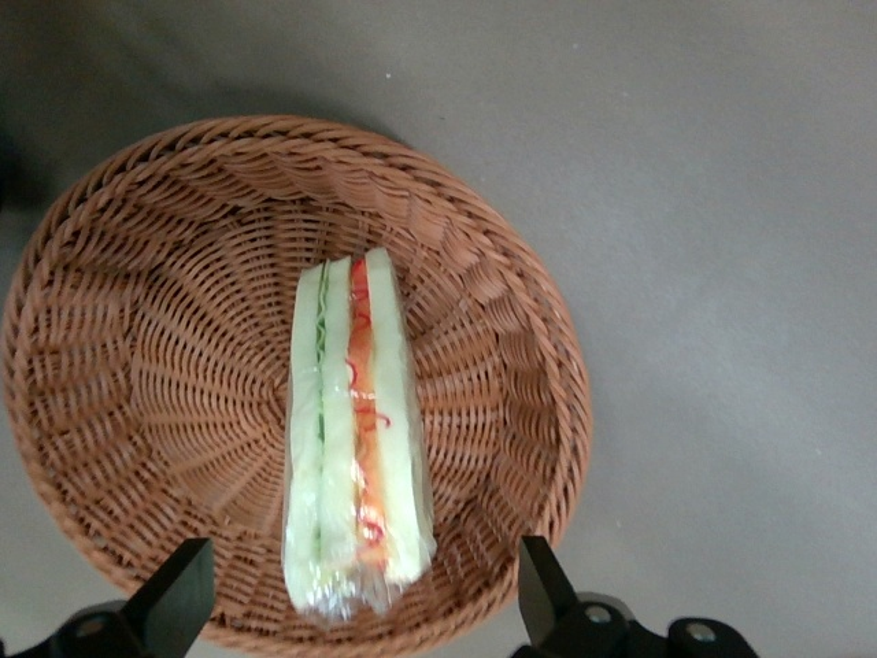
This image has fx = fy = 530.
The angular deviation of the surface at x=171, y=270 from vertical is 84 deg.
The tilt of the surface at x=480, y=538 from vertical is 30 deg.
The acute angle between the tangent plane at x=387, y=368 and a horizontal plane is 45 deg.
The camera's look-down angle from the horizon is 73 deg.
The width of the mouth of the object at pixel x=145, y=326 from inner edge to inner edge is 27cm.
